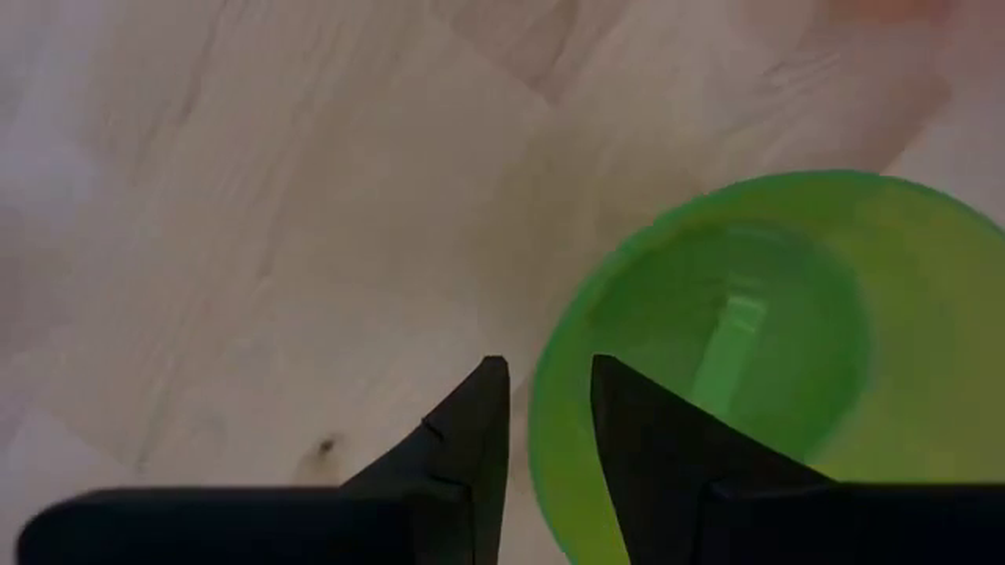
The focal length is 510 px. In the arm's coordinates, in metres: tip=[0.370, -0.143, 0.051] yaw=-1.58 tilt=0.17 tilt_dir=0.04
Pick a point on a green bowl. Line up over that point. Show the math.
Green bowl: pixel (738, 328)
Going straight down, the gripper lands at: (541, 321)
Error right in the picture ~ 0.059 m
Error up in the picture ~ 0.000 m
Picture right, in the arm's axes = (cos(yaw), sin(yaw)) = (cos(-1.58), sin(-1.58)) = (-0.009, -1.000)
Picture up, in the arm's axes = (-sin(yaw), cos(yaw)) = (1.000, -0.009)
Move = error right * picture right + error up * picture up = 0.059 * (-0.009, -1.000) + 0.000 * (1.000, -0.009) = (-0.001, -0.059) m
Target = tip + move = (0.370, -0.143) + (-0.001, -0.059) = (0.369, -0.202) m
Distance to move = sqrt((-0.001)**2 + (-0.059)**2) = 0.059 m
Lined up to begin with (within 0.02 m)? 0.059 >= 0.02, so no
